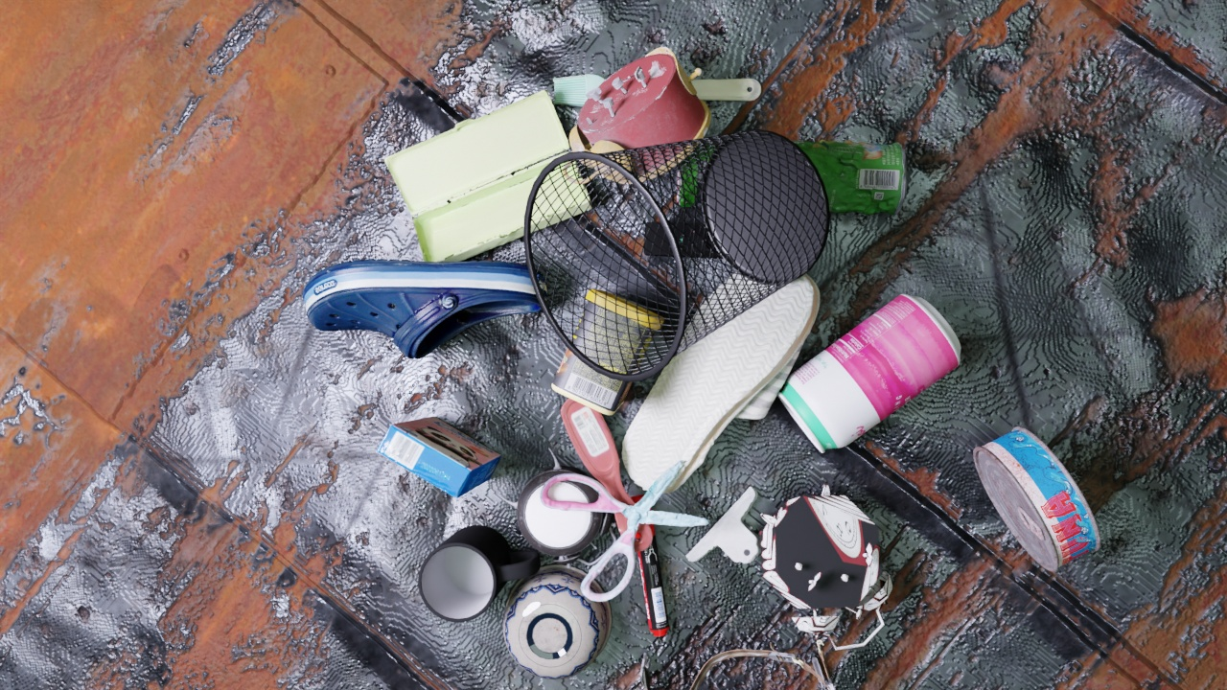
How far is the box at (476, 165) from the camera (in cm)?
91.8
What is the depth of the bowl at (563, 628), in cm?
90.8
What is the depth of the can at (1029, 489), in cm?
83.1
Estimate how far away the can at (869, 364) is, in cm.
86.4
